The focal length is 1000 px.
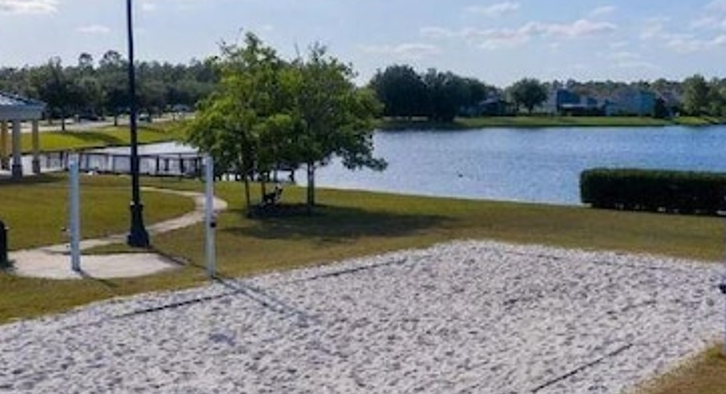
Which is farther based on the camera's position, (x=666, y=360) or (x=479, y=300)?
(x=479, y=300)

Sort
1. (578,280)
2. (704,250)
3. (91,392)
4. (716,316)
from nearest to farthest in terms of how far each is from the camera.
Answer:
(91,392) < (716,316) < (578,280) < (704,250)

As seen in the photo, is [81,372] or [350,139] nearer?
[81,372]

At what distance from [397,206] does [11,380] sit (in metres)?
19.3

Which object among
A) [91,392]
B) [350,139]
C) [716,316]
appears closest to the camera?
[91,392]

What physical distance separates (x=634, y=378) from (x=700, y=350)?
1.52 meters

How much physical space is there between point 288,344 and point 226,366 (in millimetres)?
1096

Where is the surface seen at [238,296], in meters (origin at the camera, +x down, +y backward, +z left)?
(1.41, -14.24, 1.76)

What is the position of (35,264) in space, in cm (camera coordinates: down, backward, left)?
(114, -1720, 557)

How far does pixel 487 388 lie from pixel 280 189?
765 inches

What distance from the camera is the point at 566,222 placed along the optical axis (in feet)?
79.1

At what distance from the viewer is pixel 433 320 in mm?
12656

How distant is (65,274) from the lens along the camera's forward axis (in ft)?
53.0

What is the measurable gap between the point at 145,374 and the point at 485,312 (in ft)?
16.0

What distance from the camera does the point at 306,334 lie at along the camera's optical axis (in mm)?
11868

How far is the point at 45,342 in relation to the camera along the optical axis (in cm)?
1147

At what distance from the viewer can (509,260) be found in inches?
696

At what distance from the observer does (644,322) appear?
40.8ft

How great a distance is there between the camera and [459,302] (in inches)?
545

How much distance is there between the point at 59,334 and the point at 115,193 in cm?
1913

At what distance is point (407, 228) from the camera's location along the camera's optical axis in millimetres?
22782

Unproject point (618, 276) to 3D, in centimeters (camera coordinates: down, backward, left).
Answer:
(127, -1588, -407)
